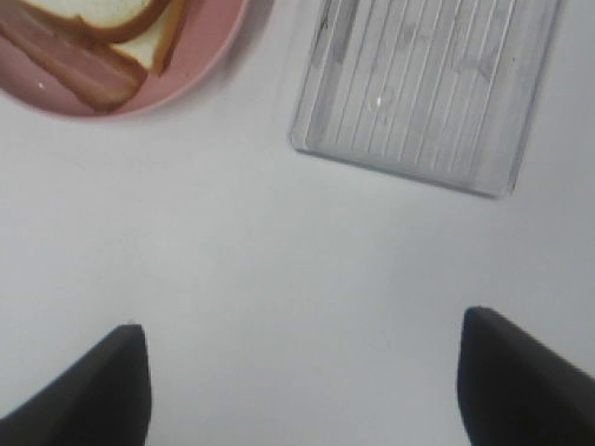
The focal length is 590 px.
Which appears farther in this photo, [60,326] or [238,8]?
[60,326]

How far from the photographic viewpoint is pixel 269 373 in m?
0.390

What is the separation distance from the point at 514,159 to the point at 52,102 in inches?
11.65

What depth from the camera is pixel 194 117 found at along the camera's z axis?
1.276 ft

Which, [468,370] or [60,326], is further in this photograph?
[60,326]

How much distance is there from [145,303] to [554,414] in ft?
1.118

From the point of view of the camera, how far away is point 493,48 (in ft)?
1.227

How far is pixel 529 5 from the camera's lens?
0.372m

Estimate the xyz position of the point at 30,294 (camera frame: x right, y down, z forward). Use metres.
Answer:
(-0.180, 0.048, 0.400)

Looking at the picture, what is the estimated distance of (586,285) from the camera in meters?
0.375

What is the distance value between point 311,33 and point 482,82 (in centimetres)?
11.4

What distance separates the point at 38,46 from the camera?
0.378 meters

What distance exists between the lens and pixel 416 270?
38.2 cm

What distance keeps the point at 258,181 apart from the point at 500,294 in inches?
6.72

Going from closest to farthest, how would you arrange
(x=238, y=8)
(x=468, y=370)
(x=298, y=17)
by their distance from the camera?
(x=468, y=370), (x=238, y=8), (x=298, y=17)

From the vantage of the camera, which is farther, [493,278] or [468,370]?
[493,278]

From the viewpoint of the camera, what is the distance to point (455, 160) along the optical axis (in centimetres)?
37.8

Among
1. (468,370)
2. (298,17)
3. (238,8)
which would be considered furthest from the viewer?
(298,17)

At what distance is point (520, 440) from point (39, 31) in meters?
0.375

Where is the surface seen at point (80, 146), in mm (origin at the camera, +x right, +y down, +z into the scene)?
(-145, -51, 394)

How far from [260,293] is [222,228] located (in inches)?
1.96

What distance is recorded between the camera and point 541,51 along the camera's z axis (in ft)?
1.222

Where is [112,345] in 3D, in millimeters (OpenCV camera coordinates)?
(-33, 22, 105)
